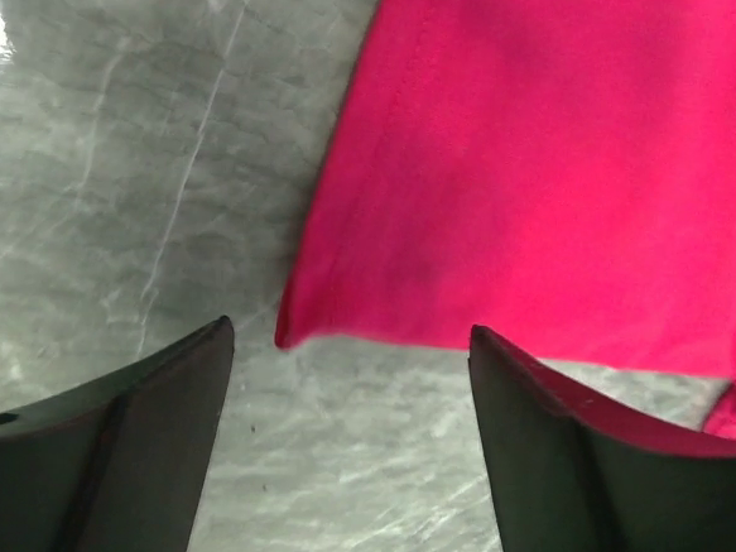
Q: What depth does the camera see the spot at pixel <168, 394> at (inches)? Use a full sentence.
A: The estimated depth of the spot at pixel <168, 394> from the camera is 4.1 inches.
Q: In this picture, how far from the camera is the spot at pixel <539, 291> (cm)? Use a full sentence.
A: Relative to the camera, the spot at pixel <539, 291> sits at a depth of 20.6 centimetres.
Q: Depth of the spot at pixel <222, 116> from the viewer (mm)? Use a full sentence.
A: The z-distance from the camera to the spot at pixel <222, 116> is 124 millimetres.
